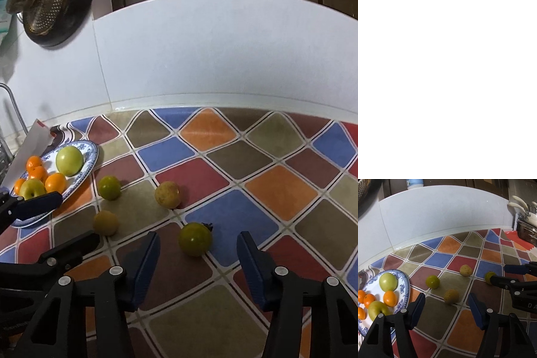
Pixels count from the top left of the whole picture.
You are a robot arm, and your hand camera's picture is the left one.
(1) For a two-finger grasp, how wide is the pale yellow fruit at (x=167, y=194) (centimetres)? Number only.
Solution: 2.7
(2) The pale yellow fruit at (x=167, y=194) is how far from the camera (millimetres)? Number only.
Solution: 175
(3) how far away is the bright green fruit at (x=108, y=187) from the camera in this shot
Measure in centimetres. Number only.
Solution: 19.2
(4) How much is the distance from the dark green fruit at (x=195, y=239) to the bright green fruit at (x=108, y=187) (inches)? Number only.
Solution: 4.7
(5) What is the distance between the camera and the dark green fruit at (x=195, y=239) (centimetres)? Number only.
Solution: 13.8
